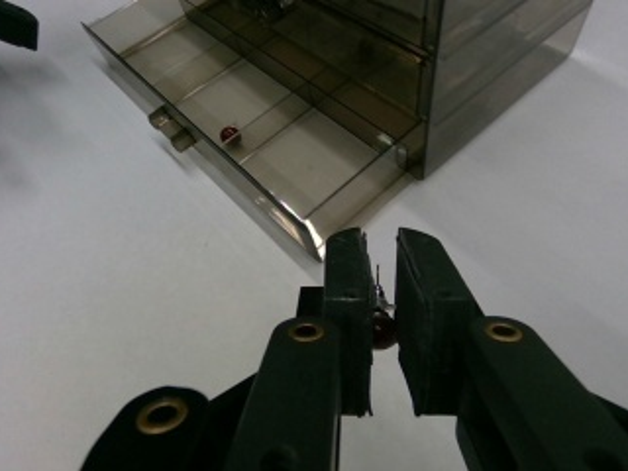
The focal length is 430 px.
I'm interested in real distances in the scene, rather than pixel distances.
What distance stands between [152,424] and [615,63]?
0.980 feet

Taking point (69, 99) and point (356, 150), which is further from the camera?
point (69, 99)

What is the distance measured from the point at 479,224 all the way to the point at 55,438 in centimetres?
20.0

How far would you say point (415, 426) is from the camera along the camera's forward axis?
15.5cm

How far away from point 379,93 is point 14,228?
204mm

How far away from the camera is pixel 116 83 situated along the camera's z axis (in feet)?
0.974

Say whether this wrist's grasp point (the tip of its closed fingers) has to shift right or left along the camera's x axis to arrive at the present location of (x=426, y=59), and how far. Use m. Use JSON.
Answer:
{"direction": "right", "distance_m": 0.026}

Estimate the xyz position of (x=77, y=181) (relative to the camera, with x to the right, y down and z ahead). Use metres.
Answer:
(-0.134, -0.031, 0.251)

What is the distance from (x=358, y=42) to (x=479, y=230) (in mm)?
101

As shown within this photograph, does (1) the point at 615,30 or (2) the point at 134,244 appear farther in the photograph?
(1) the point at 615,30

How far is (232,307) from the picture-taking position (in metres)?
0.193

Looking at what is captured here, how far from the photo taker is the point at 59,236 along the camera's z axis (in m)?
0.230

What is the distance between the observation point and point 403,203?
0.685ft

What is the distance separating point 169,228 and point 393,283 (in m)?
0.116

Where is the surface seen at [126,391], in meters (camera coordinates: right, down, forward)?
(-0.076, 0.064, 0.180)

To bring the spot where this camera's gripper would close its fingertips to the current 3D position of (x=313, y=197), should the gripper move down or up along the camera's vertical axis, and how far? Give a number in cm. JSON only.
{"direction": "up", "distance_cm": 2.6}

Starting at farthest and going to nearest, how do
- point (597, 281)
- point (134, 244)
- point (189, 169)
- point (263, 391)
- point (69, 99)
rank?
point (69, 99)
point (189, 169)
point (134, 244)
point (597, 281)
point (263, 391)

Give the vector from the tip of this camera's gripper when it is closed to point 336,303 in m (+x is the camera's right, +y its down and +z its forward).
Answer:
(-0.013, 0.005, -0.038)

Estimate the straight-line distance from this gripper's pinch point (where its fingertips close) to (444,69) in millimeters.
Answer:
90

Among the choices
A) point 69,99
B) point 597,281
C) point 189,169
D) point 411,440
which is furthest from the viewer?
point 69,99

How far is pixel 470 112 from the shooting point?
0.649 feet

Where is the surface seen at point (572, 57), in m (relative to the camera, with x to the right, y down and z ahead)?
(0.156, -0.108, 0.247)

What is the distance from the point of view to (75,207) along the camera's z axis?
0.240 m

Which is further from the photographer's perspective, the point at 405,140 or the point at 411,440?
the point at 405,140

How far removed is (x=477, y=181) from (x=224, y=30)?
197mm

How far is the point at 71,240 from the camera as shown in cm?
22.8

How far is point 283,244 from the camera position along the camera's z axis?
0.206 m
